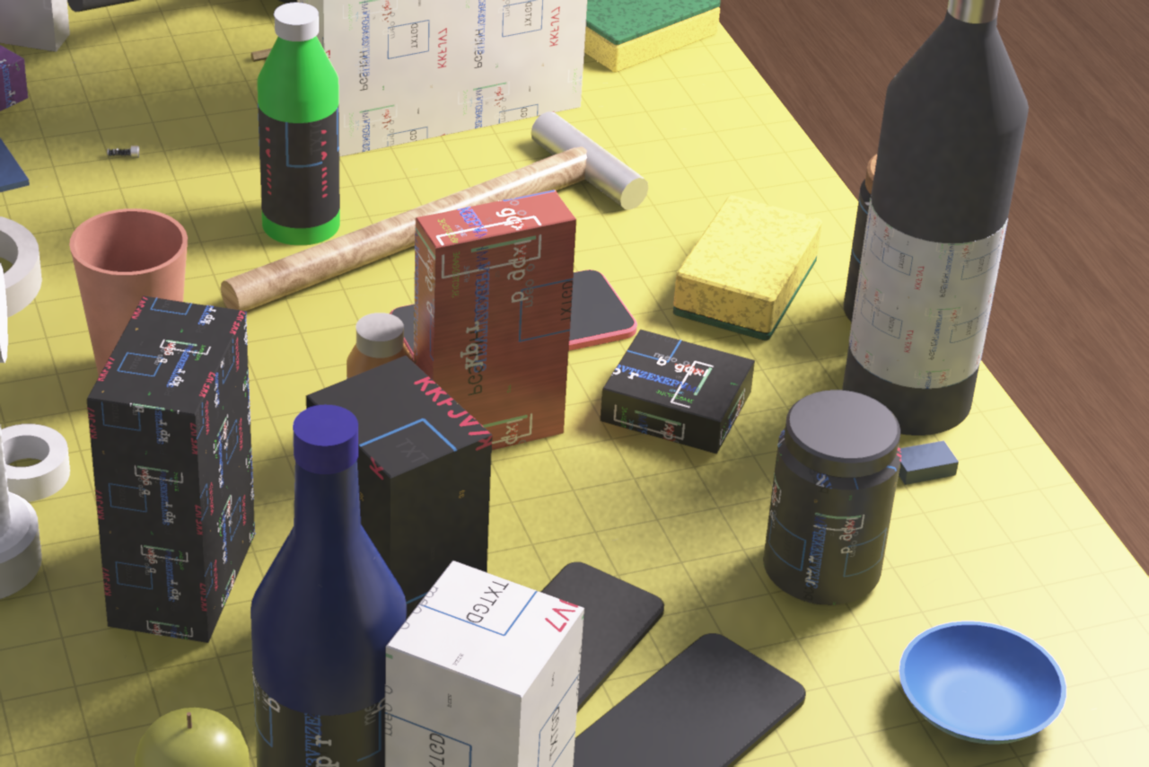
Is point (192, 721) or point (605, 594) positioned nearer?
point (192, 721)

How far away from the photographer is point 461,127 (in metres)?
1.890

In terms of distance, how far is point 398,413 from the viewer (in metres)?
1.366

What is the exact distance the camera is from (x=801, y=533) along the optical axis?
4.780 feet

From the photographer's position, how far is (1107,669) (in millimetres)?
1460

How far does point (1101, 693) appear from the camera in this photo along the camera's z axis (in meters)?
1.444

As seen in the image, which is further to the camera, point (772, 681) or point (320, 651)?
point (772, 681)

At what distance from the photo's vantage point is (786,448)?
57.03 inches

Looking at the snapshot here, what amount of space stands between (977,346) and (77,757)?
0.635 m

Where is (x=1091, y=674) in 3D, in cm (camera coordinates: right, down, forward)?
(30.7, 17.3, 145.6)

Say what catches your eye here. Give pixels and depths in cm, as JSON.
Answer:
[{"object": "sponge", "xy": [644, 28], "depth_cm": 197.1}, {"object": "jar", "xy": [832, 498], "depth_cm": 143.2}]

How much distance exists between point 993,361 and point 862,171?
40.0cm

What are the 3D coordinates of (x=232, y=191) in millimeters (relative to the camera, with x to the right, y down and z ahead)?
(-253, -142, 1813)

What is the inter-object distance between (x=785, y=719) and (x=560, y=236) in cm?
32.7

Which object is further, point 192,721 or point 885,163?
point 885,163

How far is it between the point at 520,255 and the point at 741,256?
0.854ft

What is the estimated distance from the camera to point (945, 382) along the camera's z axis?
1.602 meters

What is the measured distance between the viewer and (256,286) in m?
1.685
